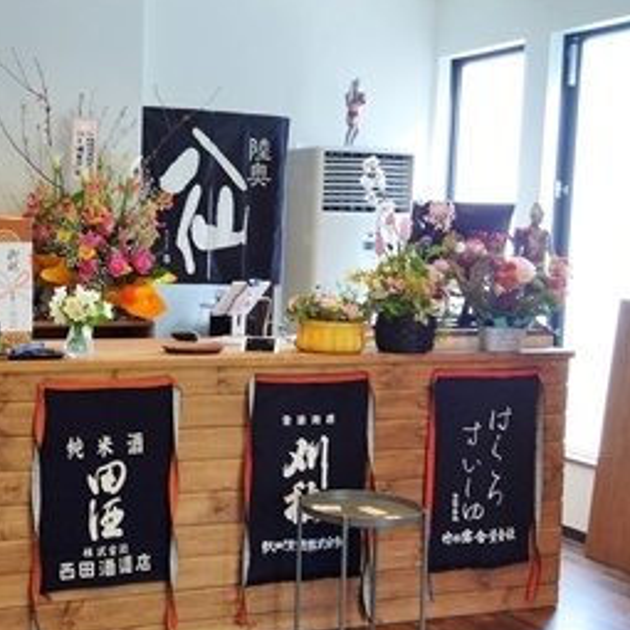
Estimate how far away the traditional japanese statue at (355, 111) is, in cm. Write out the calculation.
Opposite edges: (355, 78), (354, 144)
Physical size ≈ 36.6 cm
Size in pixels = √((355 − 354)² + (144 − 78)²) = 66 px
Focal length ≈ 1230 px
Distance from the camera = focal length × physical size ÷ size in pixels = 1230 × 36.6 ÷ 66 = 682.1 cm
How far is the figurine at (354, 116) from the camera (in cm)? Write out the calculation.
Opposite edges: (356, 78), (354, 144)
Physical size ≈ 36.5 cm
Size in pixels = √((356 − 354)² + (144 − 78)²) = 66 px
Distance from the camera = focal length × physical size ÷ size in pixels = 1230 × 36.5 ÷ 66 = 680.2 cm
